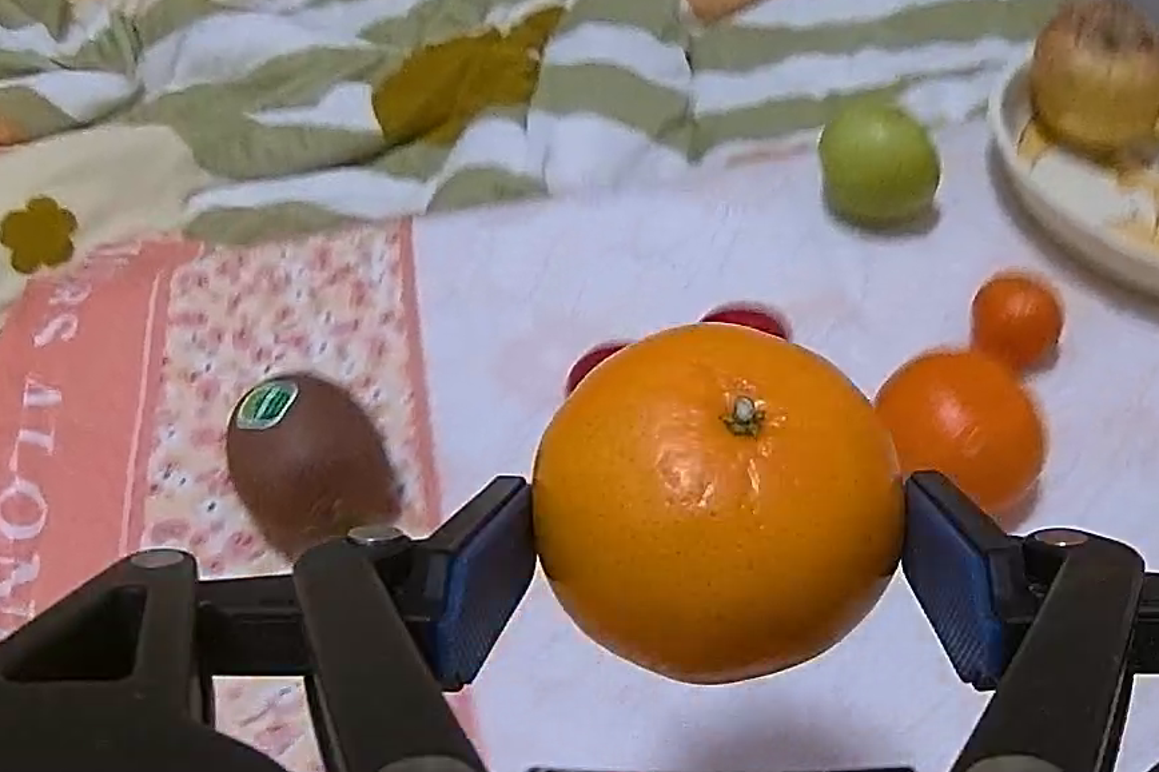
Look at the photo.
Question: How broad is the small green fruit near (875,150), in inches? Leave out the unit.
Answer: 2

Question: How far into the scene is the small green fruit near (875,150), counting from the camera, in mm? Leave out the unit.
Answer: 412

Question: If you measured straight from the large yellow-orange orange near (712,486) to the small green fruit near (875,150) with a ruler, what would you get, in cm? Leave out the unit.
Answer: 30

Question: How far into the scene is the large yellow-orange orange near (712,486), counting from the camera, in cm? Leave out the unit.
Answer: 13

